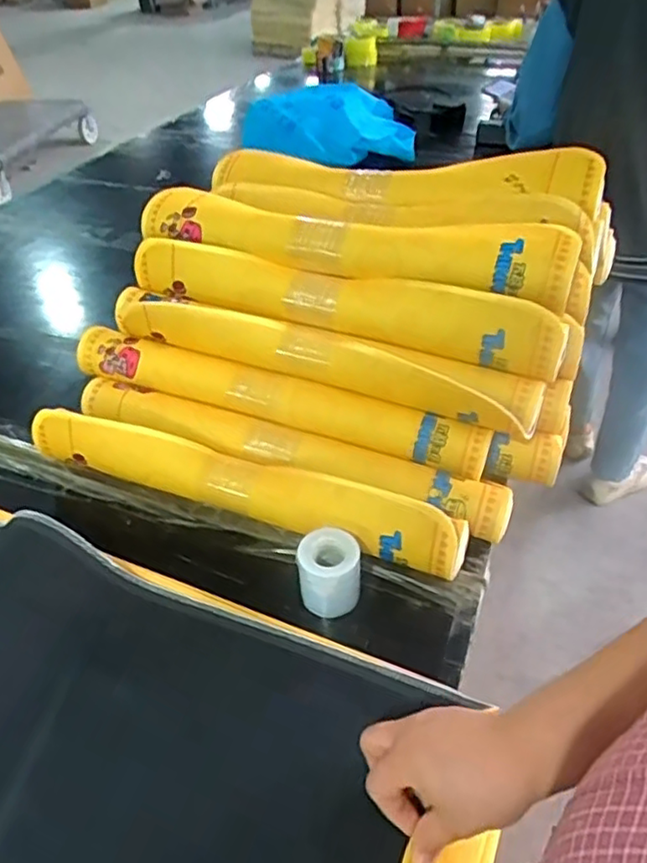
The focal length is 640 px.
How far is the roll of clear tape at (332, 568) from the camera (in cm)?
61.4
